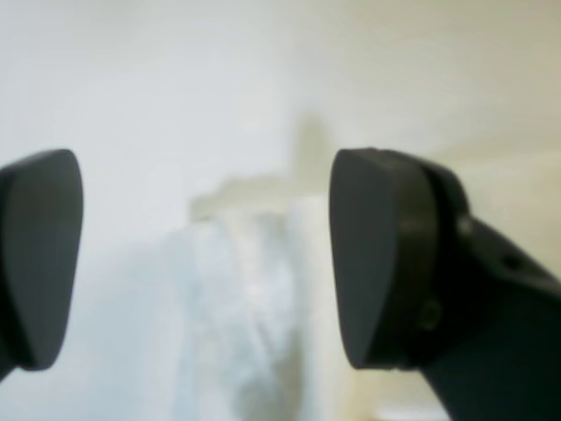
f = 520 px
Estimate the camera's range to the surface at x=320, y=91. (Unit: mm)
184 mm, roughly.
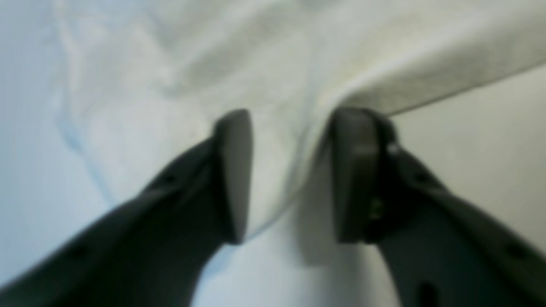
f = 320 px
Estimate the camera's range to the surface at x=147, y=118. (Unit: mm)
146 mm, roughly.
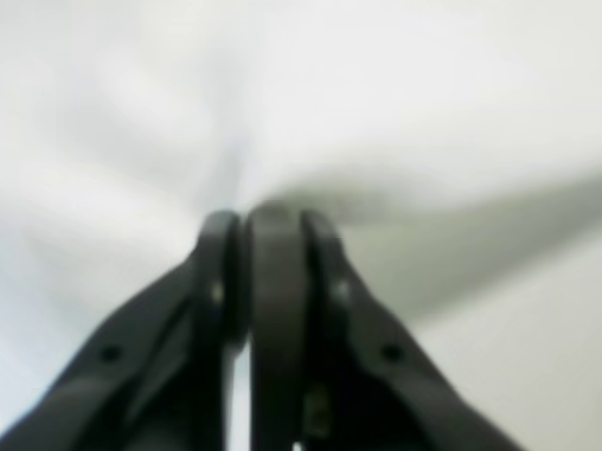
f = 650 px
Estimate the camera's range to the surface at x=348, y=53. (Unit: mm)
166 mm, roughly.
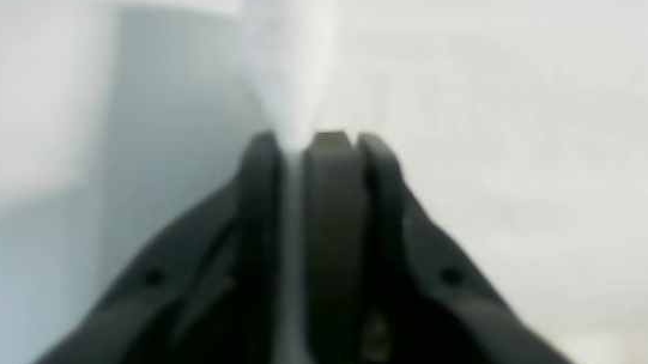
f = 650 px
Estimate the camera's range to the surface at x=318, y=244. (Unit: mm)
94 mm, roughly.
